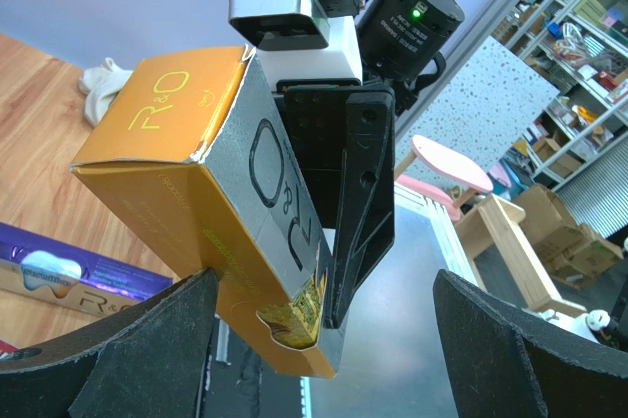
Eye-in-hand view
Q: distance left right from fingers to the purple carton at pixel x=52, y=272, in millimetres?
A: Estimate: 254 millimetres to the left.
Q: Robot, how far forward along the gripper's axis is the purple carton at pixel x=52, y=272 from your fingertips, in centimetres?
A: Around 12.5 centimetres to go.
